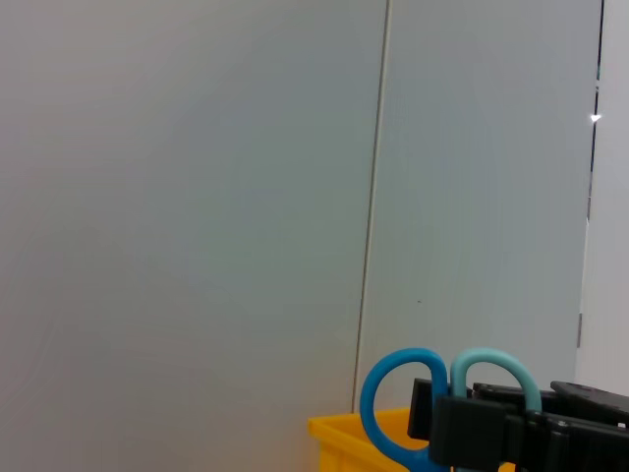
In this image, the depth of the spot at pixel [154, 61] is roughly 14.7in.
From the viewpoint of this photo, the spot at pixel [294, 95] is 17.5in away.
Of the spot at pixel [272, 216] and the spot at pixel [543, 172], the one with the larger depth is the spot at pixel [543, 172].
From the spot at pixel [543, 172] to the spot at pixel [30, 221] it is 21.7in.
